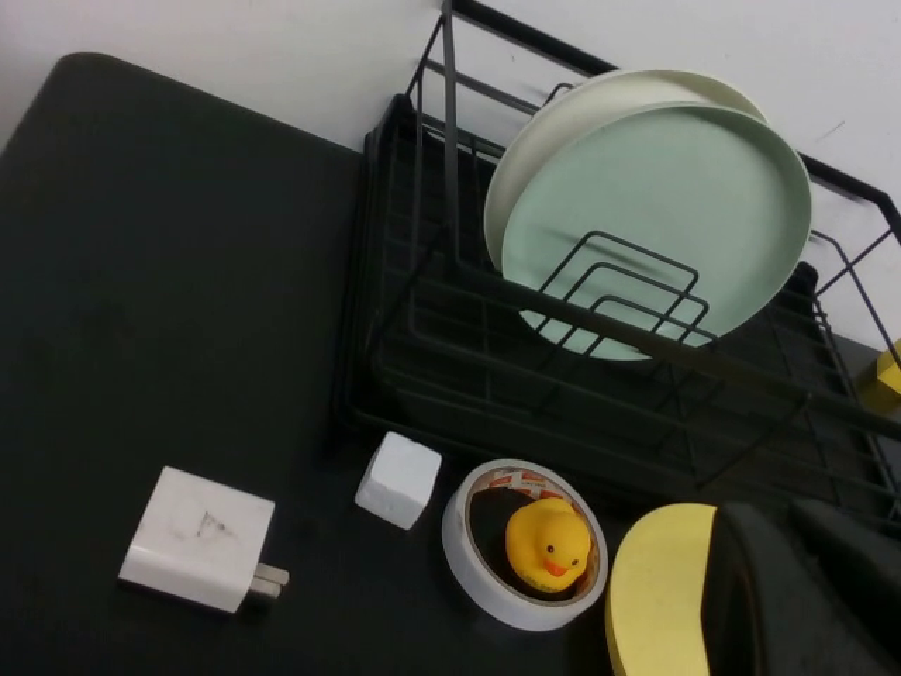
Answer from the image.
- I'm curious, is the duck wider than 3.4 centimetres?
Options: No | Yes
- Yes
- To be placed on the rack located at (755,416), does the plate located at (696,183) have to go down or up in the frame?
Options: up | down
- down
- Along the horizontal axis of the image, is the duck left or right of the rack located at (755,416)?
Options: right | left
- left
- In terms of the image's left and right, which way does the plate located at (696,183) go to reach the duck?
Options: left | right
- left
